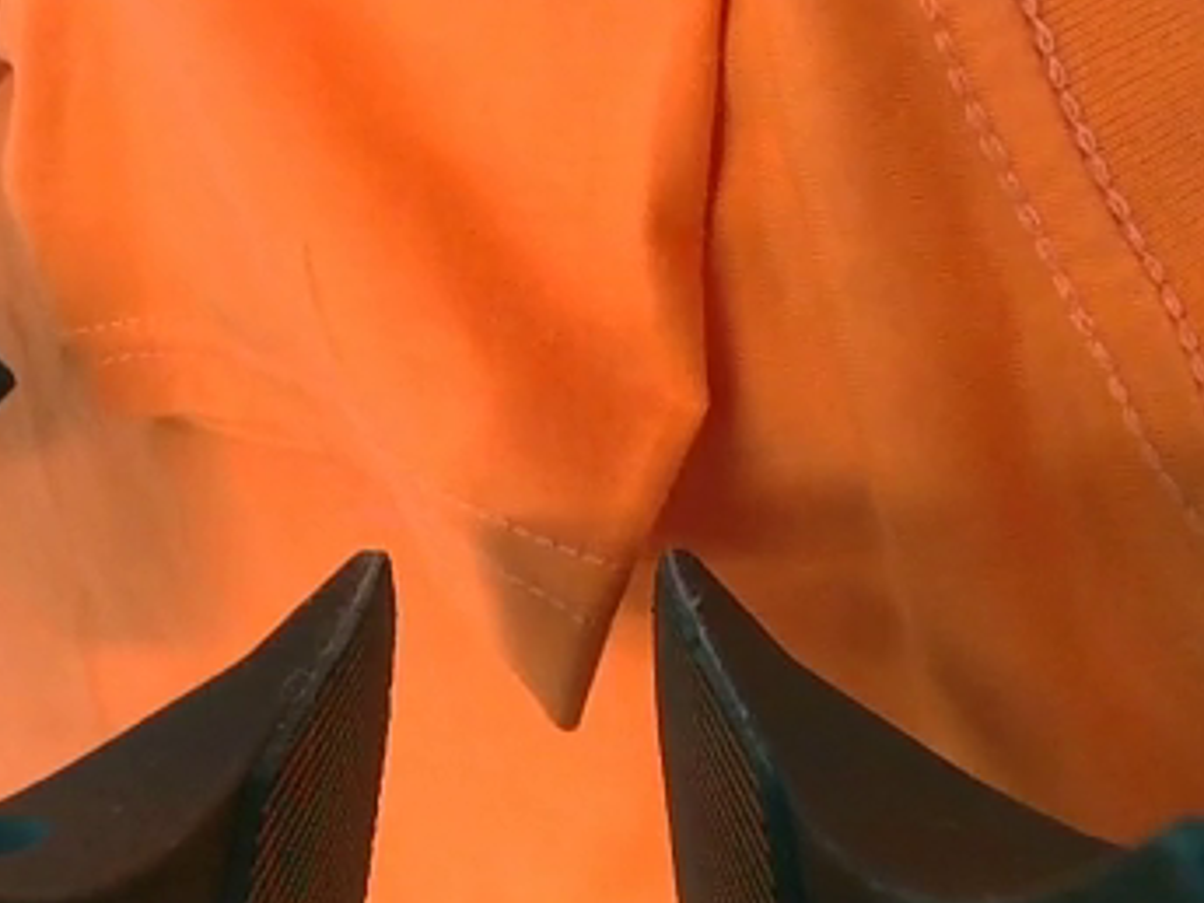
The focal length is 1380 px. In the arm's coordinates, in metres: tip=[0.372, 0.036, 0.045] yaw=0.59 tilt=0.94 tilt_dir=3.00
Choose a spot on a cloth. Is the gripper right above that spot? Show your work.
Cloth: at (537, 71)
Where the gripper would land: (562, 563)
Error right in the picture ≈ -0.020 m
Error up in the picture ≈ 0.052 m
Picture right, in the arm's axes = (cos(yaw), sin(yaw)) = (cos(0.59), sin(0.59)) = (0.831, 0.556)
Picture up, in the arm's axes = (-sin(yaw), cos(yaw)) = (-0.556, 0.831)
Move = error right * picture right + error up * picture up = -0.020 * (0.831, 0.556) + 0.052 * (-0.556, 0.831) = (-0.046, 0.032) m
New position = tip + move = (0.372, 0.036) + (-0.046, 0.032) = (0.326, 0.068) m
Distance to move = sqrt((-0.046)^2 + 0.032^2) = 0.056 m
Lined up (within 0.02 m)? 0.056 >= 0.02, so no
